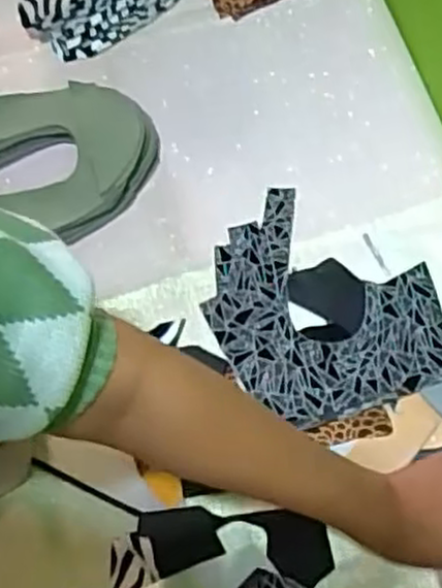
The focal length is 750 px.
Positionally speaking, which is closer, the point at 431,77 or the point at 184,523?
the point at 184,523

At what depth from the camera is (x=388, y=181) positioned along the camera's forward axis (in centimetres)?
68.7

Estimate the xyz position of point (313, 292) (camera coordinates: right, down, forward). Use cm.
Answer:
(7.9, -0.2, 64.4)

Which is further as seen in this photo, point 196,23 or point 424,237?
point 196,23

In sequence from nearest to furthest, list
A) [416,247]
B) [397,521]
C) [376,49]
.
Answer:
[397,521] → [416,247] → [376,49]

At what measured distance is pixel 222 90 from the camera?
710 mm

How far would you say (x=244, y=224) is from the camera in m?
0.664

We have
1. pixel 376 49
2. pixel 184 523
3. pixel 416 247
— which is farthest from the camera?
pixel 376 49

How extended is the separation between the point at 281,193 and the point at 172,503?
0.279 metres

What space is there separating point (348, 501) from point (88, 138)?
1.246 ft

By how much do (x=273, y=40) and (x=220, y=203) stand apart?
0.191 m

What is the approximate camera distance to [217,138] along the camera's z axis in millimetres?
693

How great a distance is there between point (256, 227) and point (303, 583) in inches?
11.29

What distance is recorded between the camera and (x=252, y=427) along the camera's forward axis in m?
0.420

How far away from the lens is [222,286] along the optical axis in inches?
25.54

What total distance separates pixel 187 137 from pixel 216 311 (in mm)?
172

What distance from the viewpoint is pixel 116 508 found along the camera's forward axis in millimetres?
598

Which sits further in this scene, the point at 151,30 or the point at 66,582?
the point at 151,30

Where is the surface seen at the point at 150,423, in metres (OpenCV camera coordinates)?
(-0.037, 0.067, 0.400)

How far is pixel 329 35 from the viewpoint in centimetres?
73.2

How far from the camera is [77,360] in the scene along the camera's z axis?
335 mm

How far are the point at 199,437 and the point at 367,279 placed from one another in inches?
11.40

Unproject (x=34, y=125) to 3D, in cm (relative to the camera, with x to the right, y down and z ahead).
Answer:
(-16.8, -15.2, 66.8)
